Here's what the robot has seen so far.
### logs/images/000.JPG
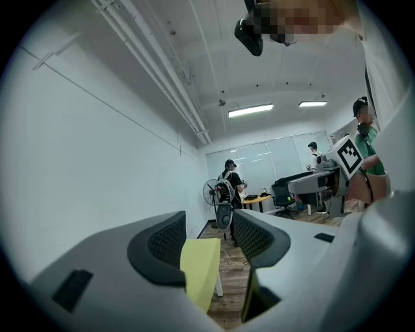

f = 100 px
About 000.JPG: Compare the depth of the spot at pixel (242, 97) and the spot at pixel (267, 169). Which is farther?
the spot at pixel (267, 169)

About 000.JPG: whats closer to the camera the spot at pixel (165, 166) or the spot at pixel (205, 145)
the spot at pixel (165, 166)

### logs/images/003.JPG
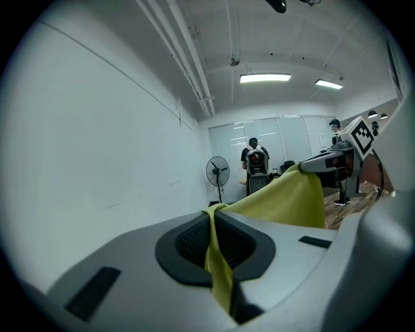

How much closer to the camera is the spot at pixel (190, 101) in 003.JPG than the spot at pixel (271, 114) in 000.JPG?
2.4 feet

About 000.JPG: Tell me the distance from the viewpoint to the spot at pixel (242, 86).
7.5 feet

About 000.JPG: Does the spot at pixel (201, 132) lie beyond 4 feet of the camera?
yes

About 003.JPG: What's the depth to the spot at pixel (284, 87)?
7.8 feet

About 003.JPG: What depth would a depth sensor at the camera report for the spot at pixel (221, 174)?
8.3 feet

